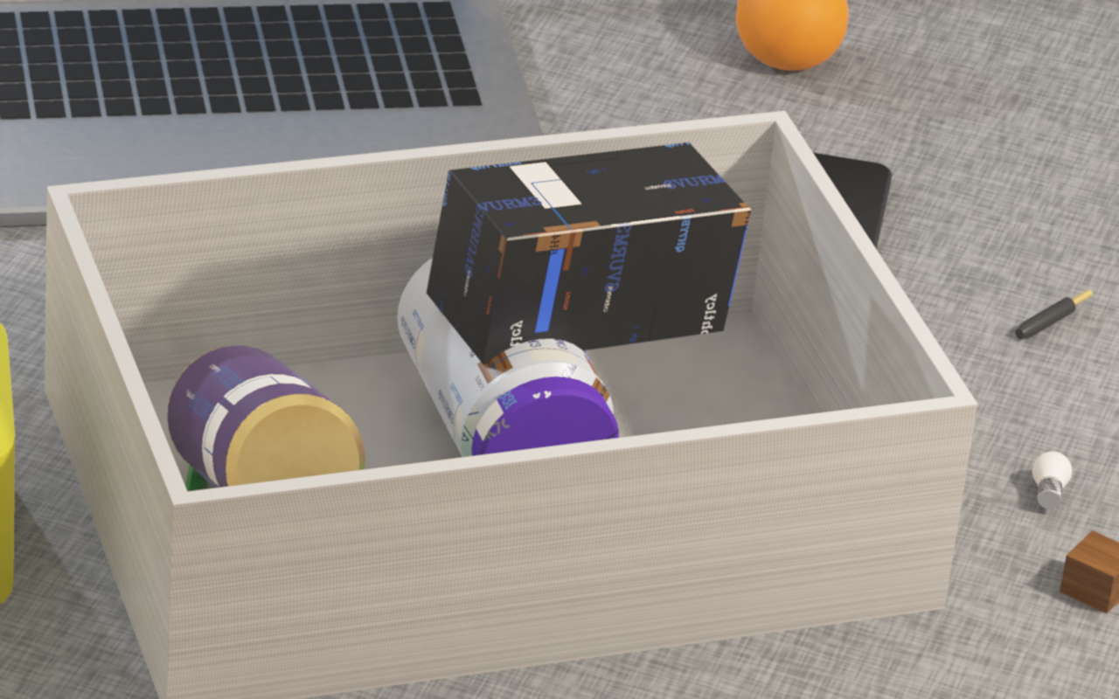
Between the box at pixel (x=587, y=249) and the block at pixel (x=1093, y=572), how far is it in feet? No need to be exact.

1 foot.

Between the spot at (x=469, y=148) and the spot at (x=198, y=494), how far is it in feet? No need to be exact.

1 foot.

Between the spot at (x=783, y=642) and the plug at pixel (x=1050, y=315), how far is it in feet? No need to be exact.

1 foot.

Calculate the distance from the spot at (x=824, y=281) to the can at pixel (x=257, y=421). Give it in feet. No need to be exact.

1 foot.

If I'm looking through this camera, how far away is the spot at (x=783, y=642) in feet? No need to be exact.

7 feet.

